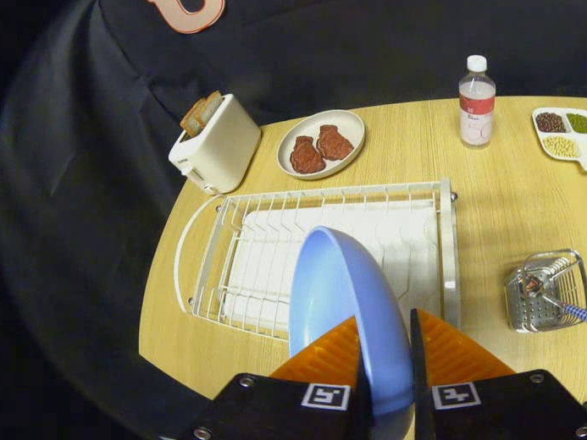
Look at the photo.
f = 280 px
Q1. How far away from the viewer does the wooden table located at (x=517, y=207) sit? Tell me briefly.
A1. Approximately 11.8 inches.

Q2. what is distance of the cream toaster located at (x=214, y=143) to the camera
Tell me briefly.
A2. Somewhere near 21.0 inches.

Q3. Estimate how far from the lens the spoon located at (x=585, y=315) is. Tell me briefly.
A3. 5.1 inches from the camera.

Q4. Report the depth value at the surface at (x=393, y=283). Tell me briefly.
A4. That's 13.6 inches.

Q5. Depth-wise, which is further back, the surface at (x=318, y=162) or the surface at (x=312, y=352)? Tell me briefly.
A5. I'd go with the surface at (x=318, y=162).

